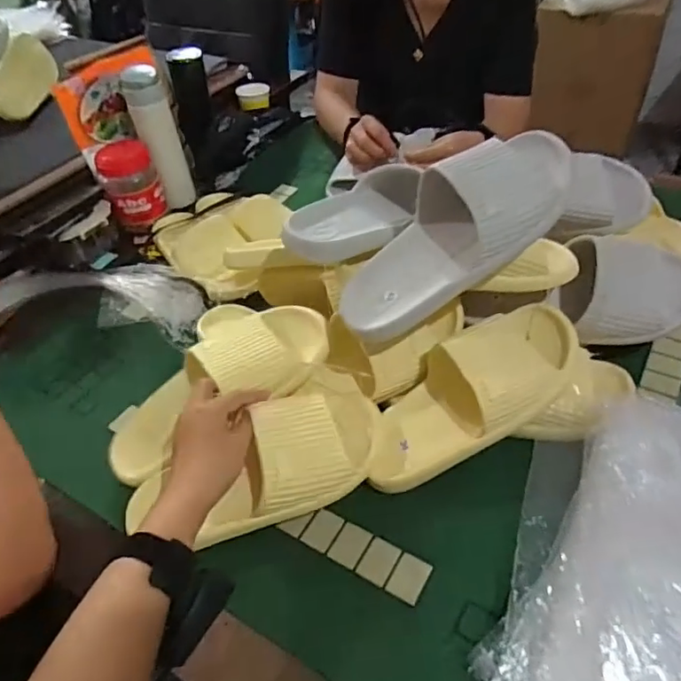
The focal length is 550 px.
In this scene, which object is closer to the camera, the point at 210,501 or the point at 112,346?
the point at 210,501

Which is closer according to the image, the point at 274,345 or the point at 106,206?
the point at 274,345

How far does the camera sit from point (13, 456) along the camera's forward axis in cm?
47.5

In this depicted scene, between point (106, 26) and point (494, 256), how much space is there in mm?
1906

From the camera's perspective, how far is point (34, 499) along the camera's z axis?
465 millimetres

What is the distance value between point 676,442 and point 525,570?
0.183m

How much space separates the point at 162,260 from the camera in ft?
2.751

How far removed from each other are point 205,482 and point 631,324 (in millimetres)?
465

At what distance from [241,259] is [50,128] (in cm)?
69.2

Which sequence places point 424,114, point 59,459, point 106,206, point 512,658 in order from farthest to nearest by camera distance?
1. point 424,114
2. point 106,206
3. point 59,459
4. point 512,658

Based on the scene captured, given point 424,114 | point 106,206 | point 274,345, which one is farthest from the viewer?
point 424,114

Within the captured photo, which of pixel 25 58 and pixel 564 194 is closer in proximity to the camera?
pixel 564 194

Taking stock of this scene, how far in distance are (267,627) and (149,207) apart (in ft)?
2.141

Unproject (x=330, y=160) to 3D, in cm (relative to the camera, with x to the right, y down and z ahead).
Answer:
(-1.8, -32.4, 99.1)

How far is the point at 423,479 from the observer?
1.739 feet

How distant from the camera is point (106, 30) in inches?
73.35

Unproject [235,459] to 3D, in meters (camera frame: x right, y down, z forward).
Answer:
(-0.091, 0.103, 0.477)

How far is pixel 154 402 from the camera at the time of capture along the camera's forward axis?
60.8cm

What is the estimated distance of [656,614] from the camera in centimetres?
42.1

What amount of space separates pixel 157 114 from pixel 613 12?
1485 mm

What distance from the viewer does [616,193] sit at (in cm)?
60.7

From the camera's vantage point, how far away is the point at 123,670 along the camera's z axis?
0.326m

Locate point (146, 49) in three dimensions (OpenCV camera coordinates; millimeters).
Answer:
(-325, -488, 926)
